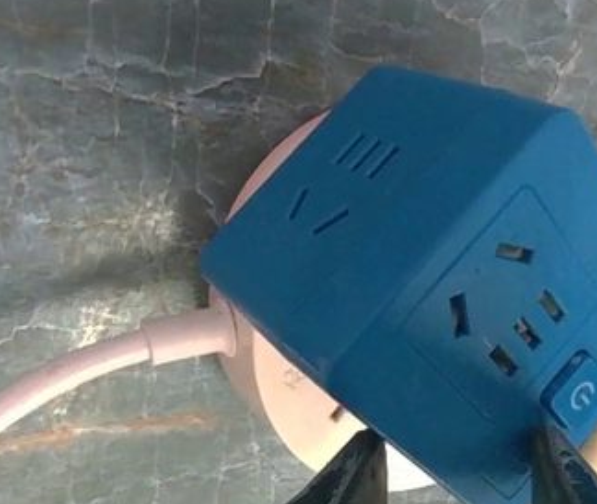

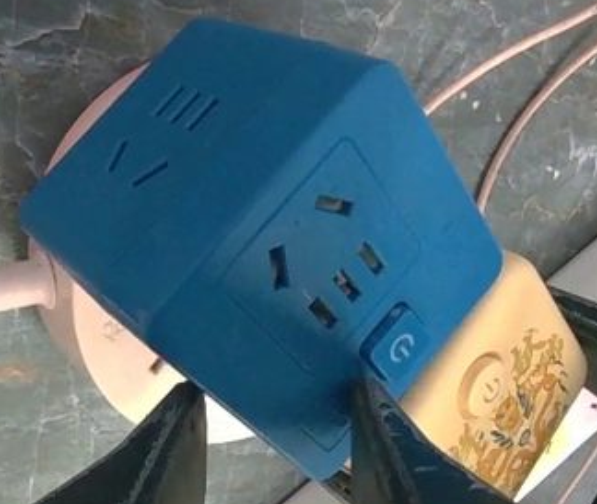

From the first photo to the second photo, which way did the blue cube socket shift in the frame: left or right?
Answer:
Left.
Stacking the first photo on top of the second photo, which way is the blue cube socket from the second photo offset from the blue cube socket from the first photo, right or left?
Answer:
Left.
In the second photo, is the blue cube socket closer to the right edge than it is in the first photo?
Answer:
No.
